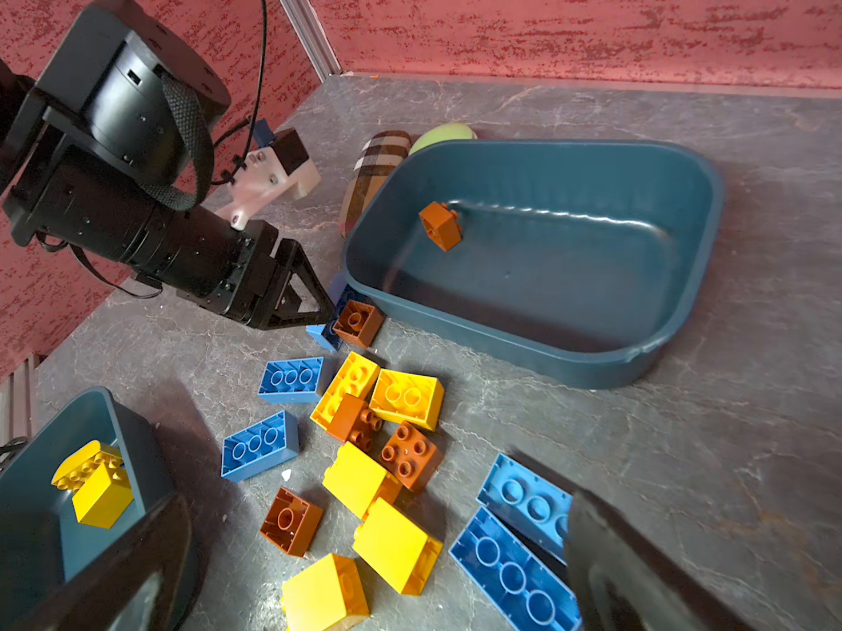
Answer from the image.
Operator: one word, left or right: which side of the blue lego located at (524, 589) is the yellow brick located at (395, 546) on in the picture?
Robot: left
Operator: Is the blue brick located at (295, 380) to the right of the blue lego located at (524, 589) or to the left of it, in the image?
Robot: left
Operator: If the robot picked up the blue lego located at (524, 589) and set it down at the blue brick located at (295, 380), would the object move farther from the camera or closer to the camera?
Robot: farther
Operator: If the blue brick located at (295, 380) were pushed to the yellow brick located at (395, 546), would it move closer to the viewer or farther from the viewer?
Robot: closer
